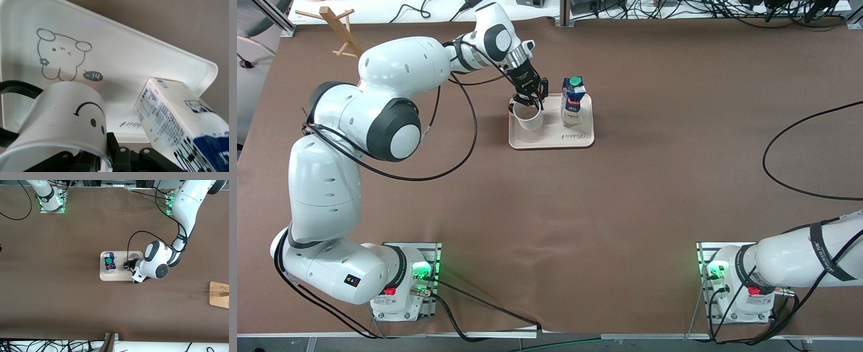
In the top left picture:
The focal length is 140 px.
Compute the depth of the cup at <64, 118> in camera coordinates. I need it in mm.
119 millimetres.
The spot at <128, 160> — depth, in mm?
98 millimetres.
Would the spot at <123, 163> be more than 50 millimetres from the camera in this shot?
Yep.
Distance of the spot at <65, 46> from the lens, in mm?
161 millimetres.
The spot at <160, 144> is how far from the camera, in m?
0.190 metres.
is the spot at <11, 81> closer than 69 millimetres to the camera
Nope.
